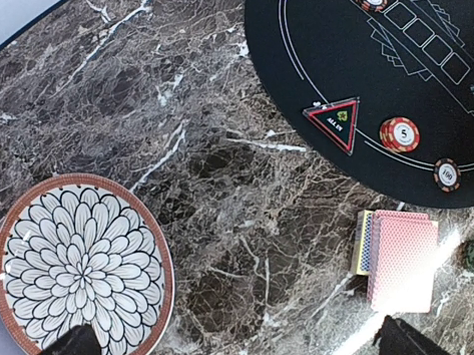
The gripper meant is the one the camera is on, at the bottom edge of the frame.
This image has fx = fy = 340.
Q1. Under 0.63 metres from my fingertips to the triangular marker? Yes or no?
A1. yes

